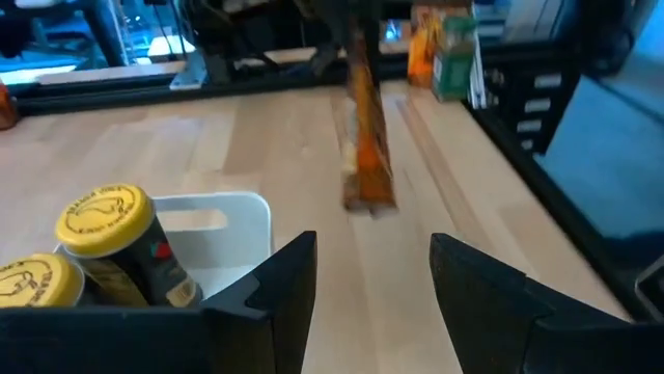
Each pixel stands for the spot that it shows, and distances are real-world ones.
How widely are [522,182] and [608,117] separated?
205.4cm

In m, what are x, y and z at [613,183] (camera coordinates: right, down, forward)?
(1.236, -0.032, 1.473)

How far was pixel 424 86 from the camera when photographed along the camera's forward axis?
0.52m

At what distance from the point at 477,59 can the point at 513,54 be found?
0.14 meters

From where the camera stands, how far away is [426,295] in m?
0.27

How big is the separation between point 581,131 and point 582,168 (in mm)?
346

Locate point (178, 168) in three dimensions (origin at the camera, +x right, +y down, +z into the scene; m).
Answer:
(-0.189, -0.026, 0.406)

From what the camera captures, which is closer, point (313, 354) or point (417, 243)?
point (313, 354)

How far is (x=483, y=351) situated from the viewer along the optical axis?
0.07 m

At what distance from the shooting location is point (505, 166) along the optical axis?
0.38 m

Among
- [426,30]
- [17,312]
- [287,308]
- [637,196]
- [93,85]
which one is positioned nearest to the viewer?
[17,312]

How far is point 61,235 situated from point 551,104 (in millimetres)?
694

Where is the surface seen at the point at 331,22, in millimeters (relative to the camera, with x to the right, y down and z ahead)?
(-2, -105, 209)

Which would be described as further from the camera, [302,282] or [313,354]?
[313,354]

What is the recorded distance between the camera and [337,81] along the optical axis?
54.4 centimetres

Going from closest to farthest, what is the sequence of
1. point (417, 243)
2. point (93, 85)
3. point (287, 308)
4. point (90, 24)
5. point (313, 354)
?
point (287, 308), point (313, 354), point (417, 243), point (93, 85), point (90, 24)

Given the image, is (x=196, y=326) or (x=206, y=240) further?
(x=206, y=240)

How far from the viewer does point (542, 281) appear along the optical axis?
26.9cm

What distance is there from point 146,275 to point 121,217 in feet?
0.14

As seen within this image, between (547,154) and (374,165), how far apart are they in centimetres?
62.0

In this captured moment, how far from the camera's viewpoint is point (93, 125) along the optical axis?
1.619ft

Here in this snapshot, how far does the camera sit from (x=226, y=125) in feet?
1.56

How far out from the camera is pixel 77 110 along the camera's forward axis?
0.53m
